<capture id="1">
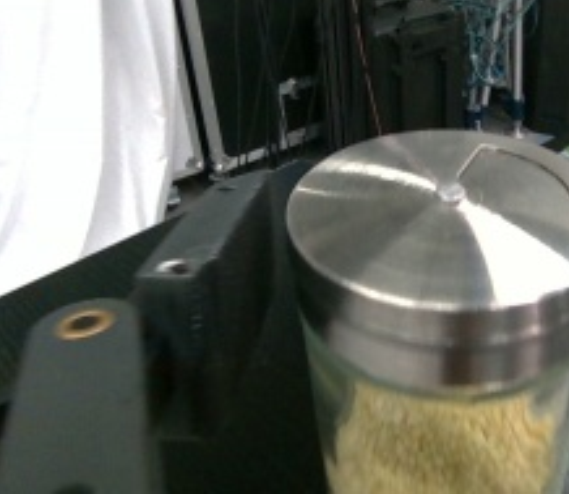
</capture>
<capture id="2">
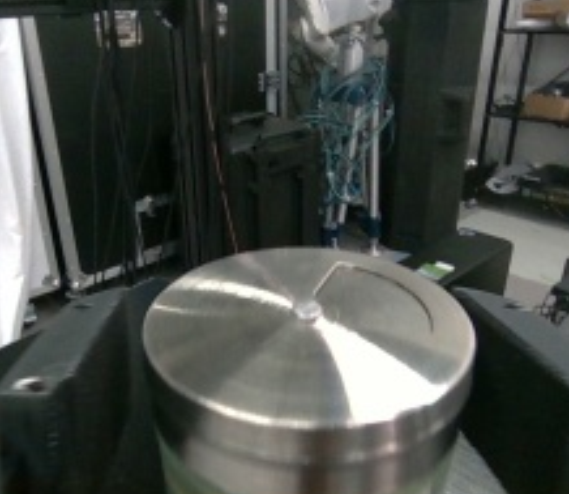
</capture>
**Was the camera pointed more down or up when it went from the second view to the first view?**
Down.

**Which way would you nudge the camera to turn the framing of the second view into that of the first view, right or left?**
Left.

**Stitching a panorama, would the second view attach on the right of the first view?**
Yes.

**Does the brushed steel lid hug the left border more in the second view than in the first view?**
Yes.

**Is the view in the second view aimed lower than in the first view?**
No.

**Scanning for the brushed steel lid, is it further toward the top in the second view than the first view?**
No.

